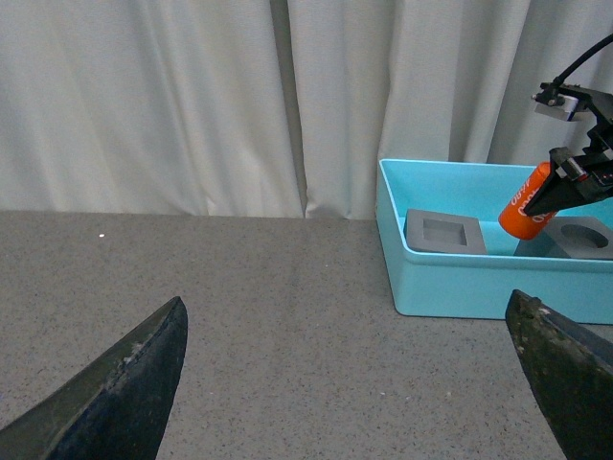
pixel (291, 431) depth estimate (cm): 33.9
pixel (538, 380) depth value (cm): 8.6
closer: pixel (459, 343) or pixel (462, 150): pixel (459, 343)
pixel (209, 14) camera depth (cm): 47.7
real distance pixel (436, 152) to pixel (209, 14) (cm): 37.1
pixel (436, 152) observed depth (cm): 58.6
sensor-to-pixel (593, 247) distance (cm): 46.9
line length pixel (291, 431) to pixel (593, 247) (cm): 42.3
